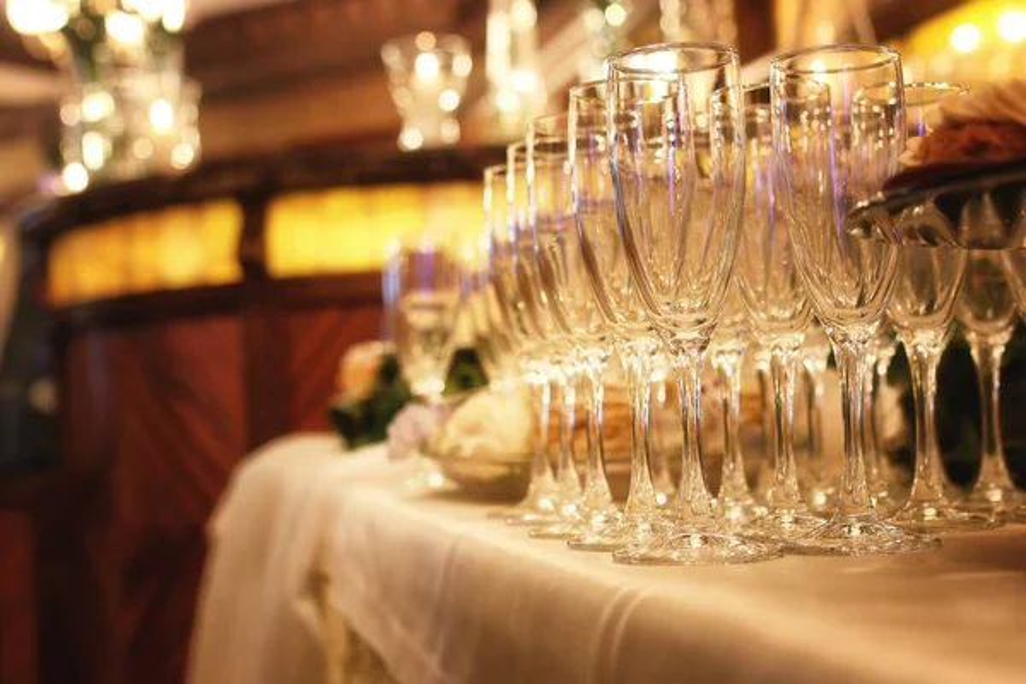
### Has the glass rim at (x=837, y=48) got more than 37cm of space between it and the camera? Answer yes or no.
yes

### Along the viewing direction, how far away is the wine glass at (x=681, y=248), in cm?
I'd say 74.5cm.

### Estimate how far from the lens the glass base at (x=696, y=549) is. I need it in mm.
Looks like 739mm.

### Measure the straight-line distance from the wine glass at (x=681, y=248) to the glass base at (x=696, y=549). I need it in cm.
About 12.0cm apart.

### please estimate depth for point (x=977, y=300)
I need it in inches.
I'd say 34.1in.

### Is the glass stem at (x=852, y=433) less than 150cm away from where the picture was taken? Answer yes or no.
yes

